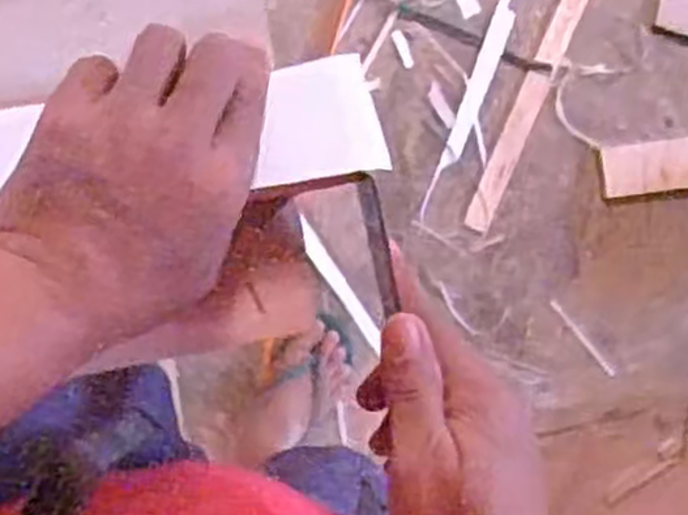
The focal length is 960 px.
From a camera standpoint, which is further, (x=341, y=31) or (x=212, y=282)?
(x=341, y=31)

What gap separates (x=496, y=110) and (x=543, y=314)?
29.7 cm

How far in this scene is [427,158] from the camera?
4.196 ft

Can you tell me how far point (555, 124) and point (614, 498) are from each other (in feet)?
1.805

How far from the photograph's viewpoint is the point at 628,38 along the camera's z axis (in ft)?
4.156

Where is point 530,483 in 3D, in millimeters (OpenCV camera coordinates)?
(273, 327, 1378)

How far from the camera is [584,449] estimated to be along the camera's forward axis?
137.6 cm

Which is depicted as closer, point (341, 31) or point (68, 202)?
point (68, 202)

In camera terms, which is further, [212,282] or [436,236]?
[436,236]

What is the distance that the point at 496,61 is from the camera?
4.180 ft

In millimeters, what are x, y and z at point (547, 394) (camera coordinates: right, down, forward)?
(295, 197, 1363)

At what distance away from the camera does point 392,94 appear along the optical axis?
4.183 feet

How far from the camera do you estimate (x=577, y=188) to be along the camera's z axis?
1.297 meters

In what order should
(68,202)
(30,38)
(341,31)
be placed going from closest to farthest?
(68,202)
(30,38)
(341,31)

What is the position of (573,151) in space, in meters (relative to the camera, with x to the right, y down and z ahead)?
(0.316, -0.144, 1.287)

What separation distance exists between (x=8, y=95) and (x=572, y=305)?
1.007 metres

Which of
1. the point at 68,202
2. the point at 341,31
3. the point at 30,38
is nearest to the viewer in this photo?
the point at 68,202

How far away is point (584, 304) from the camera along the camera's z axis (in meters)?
1.338

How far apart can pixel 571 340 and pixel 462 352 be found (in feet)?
0.529

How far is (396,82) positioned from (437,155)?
0.367 ft

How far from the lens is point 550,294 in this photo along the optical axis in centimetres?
133.4

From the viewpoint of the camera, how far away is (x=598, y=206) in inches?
51.37

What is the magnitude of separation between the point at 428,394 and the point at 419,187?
2.924 feet
